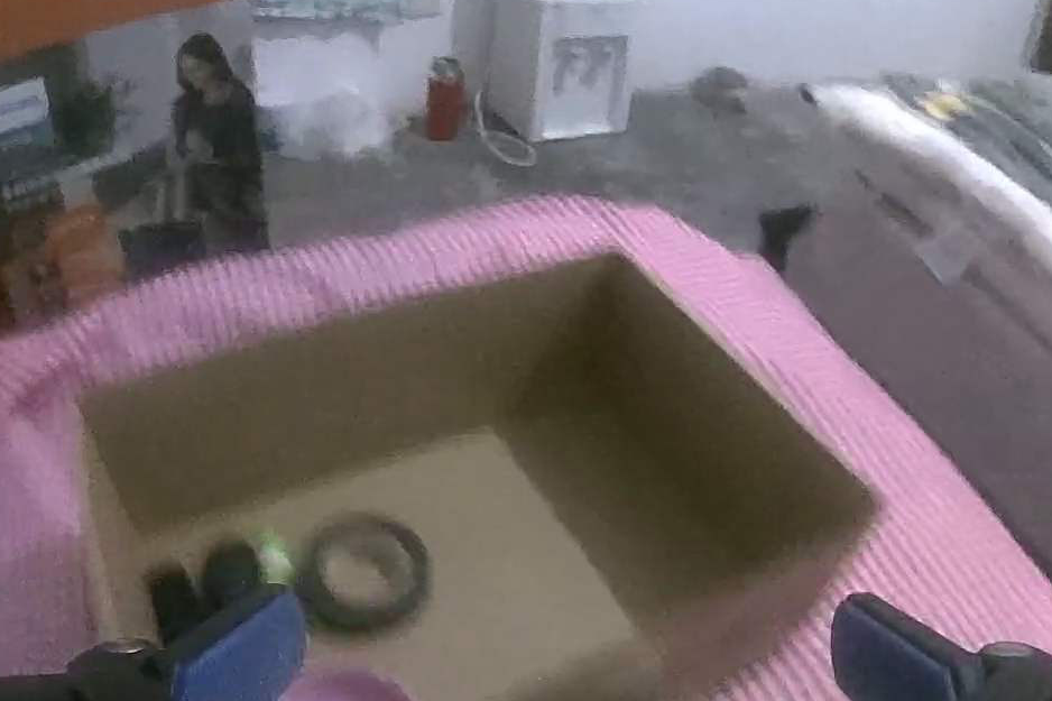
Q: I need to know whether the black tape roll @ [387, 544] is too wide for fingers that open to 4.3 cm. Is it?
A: yes
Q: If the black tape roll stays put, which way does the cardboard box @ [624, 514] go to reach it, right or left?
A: left
